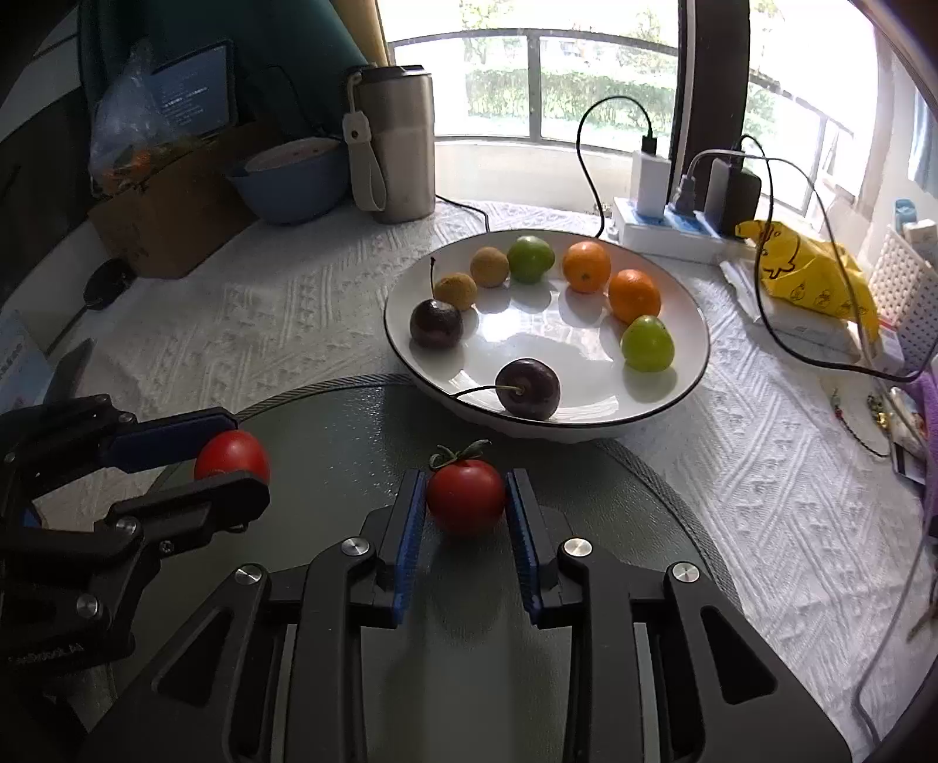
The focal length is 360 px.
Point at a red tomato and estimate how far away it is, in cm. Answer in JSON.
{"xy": [229, 451], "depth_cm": 10.2}
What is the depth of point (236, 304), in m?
0.261
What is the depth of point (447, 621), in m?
0.111
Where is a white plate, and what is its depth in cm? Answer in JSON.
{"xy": [545, 321], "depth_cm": 20.9}
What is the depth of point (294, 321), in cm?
23.8
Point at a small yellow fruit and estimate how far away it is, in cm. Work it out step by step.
Pixel: (457, 290)
Edge pixels: (439, 280), (475, 298)
Apparent size = sqrt((475 - 439)^2 + (298 - 280)^2) = 40 px
True size: about 2.4 cm
Depth = focal length * true size / apparent size = 360 * 2.4 / 40 = 21.6 cm
